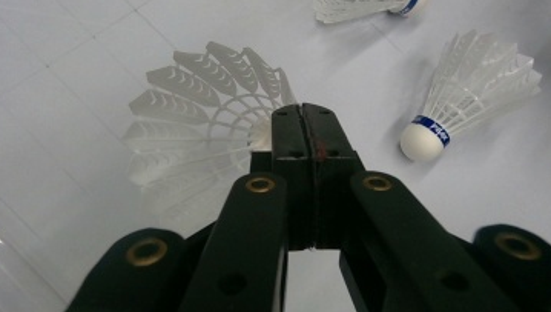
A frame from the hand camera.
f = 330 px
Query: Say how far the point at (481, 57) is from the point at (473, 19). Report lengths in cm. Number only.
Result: 16.9
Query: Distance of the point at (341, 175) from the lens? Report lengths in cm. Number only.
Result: 9.1
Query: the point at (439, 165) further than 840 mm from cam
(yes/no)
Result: no
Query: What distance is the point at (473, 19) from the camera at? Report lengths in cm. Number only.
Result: 43.8
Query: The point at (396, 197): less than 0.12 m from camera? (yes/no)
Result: yes
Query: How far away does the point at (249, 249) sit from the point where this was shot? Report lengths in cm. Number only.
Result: 6.2
